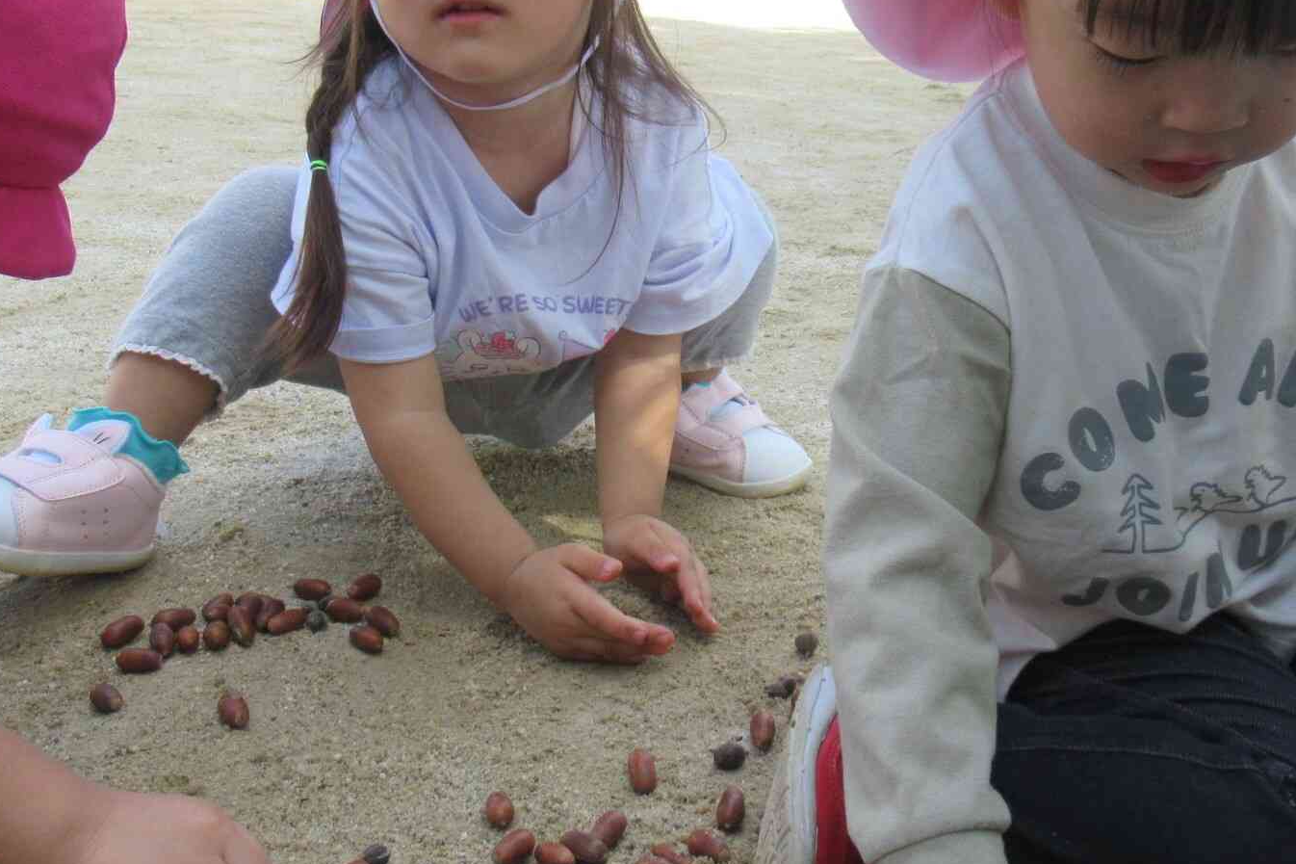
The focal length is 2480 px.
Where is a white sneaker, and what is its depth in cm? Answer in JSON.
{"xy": [735, 443], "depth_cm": 154.8}
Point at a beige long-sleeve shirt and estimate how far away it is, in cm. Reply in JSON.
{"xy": [1120, 454], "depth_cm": 110.2}
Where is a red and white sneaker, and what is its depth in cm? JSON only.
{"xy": [807, 820], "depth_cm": 107.6}
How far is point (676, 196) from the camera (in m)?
1.47
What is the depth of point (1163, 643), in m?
1.15
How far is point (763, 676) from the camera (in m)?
1.31
